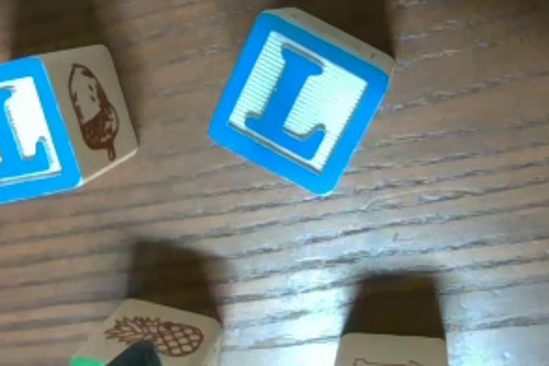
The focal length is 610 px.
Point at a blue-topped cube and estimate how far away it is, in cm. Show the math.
Location: (305, 92)
Edge pixels: (235, 66), (365, 131)
Size in pixels = sqrt((365 - 235)^2 + (131 - 66)^2) = 145 px
Real size: about 3.0 cm
Depth = focal length * real size / size in pixels = 610 * 3.0 / 145 = 12.6 cm
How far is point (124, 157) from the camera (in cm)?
15.6
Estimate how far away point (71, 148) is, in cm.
13.3
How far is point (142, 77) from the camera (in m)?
0.16
